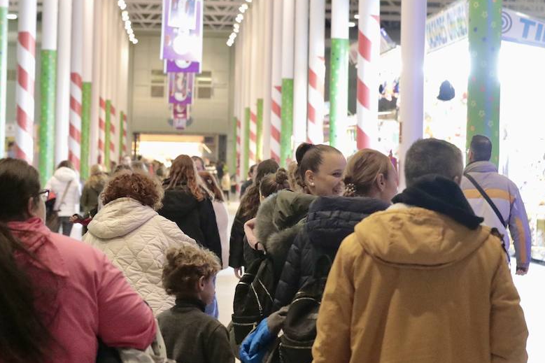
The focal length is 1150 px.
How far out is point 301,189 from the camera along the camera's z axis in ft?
17.7

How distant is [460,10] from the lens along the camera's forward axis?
553 inches

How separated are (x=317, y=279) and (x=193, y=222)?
3.18 metres

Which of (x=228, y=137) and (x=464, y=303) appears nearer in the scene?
(x=464, y=303)

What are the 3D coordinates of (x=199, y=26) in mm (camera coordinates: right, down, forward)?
(-1605, -3392, 25036)

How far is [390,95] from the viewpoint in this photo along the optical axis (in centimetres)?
1861

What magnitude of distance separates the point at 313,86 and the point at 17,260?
1996 cm

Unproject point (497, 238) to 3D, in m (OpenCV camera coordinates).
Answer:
(0.61, 0.16, 3.17)

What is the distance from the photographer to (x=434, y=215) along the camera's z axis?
309cm

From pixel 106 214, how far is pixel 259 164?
368 centimetres

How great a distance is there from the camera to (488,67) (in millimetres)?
11084

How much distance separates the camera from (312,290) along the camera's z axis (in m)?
3.70

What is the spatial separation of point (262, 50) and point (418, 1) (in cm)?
2242

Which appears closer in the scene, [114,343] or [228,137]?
[114,343]

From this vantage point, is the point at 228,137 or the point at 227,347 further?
the point at 228,137

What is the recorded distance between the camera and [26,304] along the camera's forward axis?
9.01 ft

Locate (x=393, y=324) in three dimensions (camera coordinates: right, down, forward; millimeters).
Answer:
(318, 377, 3046)

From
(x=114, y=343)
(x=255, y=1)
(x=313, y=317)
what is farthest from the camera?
(x=255, y=1)

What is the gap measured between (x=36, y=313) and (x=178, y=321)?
1544mm

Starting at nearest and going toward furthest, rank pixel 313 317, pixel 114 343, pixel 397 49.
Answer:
pixel 114 343 → pixel 313 317 → pixel 397 49

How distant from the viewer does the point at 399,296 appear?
3.06 meters

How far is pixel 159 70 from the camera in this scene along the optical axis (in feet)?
167

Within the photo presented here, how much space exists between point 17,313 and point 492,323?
1.26m
